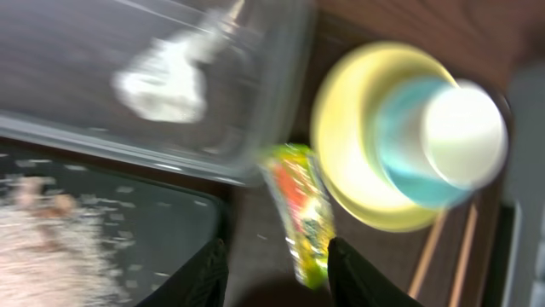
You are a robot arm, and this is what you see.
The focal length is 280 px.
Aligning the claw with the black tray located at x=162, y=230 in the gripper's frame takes 99 millimetres left and 97 millimetres down.
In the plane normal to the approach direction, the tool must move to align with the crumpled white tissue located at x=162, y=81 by 89 millimetres left and 27 millimetres up.
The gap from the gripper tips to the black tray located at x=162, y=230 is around 184 millimetres.
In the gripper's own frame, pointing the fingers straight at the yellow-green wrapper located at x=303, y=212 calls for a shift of 29 millimetres right and 100 millimetres down.
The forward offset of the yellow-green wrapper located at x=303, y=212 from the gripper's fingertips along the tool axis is 150 millimetres.
